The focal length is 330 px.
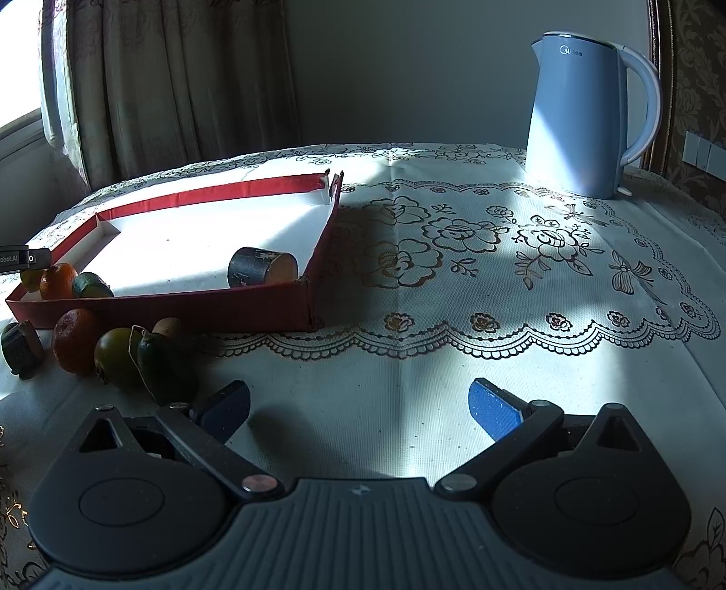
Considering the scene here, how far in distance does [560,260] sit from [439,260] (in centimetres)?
10.7

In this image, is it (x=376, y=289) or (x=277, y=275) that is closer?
(x=277, y=275)

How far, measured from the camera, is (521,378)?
0.523 ft

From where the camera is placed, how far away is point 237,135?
1.006 metres

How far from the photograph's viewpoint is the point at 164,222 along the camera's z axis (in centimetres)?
33.9

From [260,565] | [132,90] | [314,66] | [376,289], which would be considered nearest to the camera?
[260,565]

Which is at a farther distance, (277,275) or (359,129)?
(359,129)

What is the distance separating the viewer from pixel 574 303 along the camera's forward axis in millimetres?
203

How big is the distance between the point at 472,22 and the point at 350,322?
121.5cm

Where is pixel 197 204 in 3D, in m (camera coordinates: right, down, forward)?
(-0.179, -0.107, 0.334)

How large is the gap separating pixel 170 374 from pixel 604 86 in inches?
20.97

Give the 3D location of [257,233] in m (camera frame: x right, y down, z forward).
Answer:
(-0.094, -0.063, 0.300)

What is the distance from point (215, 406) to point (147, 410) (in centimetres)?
8.8

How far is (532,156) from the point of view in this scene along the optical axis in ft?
1.374

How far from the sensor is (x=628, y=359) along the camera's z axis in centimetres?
15.8

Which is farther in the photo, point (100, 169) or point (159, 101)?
point (159, 101)

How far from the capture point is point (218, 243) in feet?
0.958

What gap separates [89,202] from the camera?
0.510 metres

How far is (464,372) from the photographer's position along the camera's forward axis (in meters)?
0.166

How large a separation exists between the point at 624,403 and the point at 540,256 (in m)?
0.148

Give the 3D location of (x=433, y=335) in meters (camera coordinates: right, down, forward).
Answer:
(0.041, 0.019, 0.187)

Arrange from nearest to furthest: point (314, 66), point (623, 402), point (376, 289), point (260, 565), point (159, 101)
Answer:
point (260, 565)
point (623, 402)
point (376, 289)
point (159, 101)
point (314, 66)

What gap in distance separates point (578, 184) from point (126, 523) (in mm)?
510
